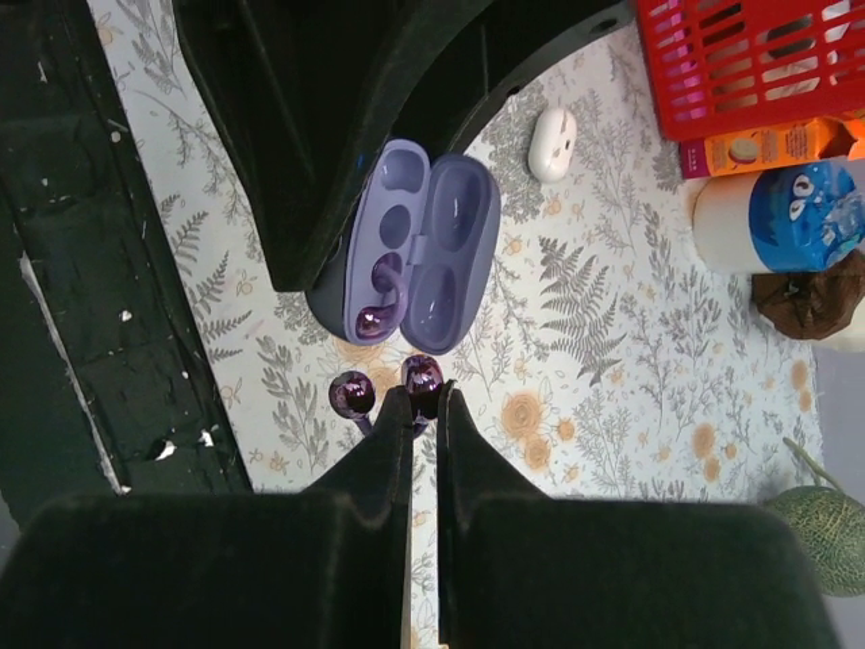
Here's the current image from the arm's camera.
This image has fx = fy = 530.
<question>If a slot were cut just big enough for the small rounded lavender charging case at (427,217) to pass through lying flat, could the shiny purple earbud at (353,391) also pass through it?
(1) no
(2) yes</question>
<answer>2</answer>
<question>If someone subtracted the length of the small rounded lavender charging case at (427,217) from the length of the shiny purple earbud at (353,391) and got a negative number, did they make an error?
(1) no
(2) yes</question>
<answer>1</answer>
